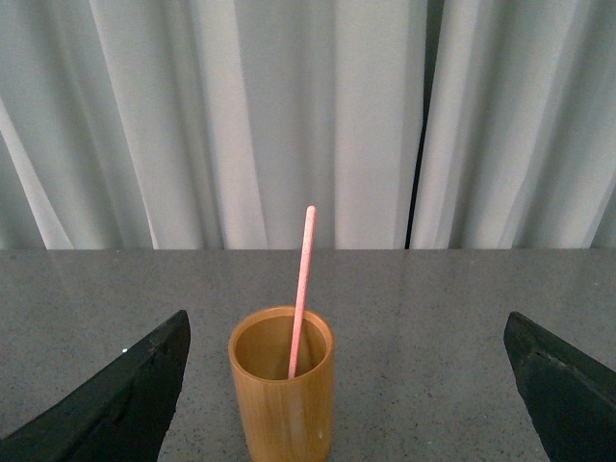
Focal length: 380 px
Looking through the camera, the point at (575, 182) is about 62.5 centimeters away.
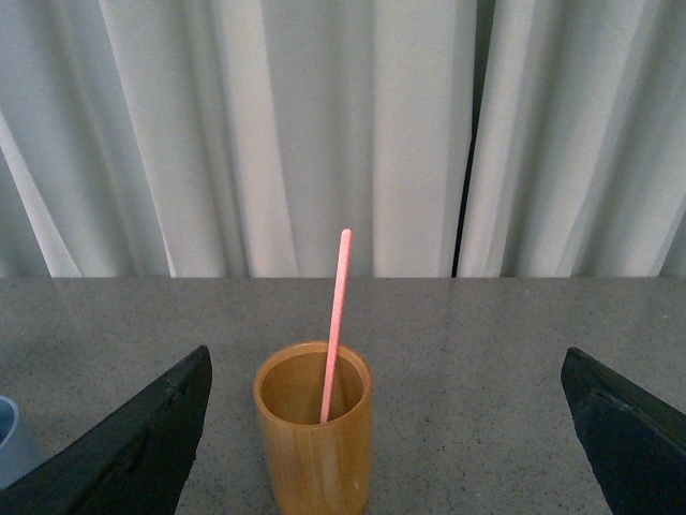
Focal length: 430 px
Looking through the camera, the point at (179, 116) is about 54.3 centimeters away.
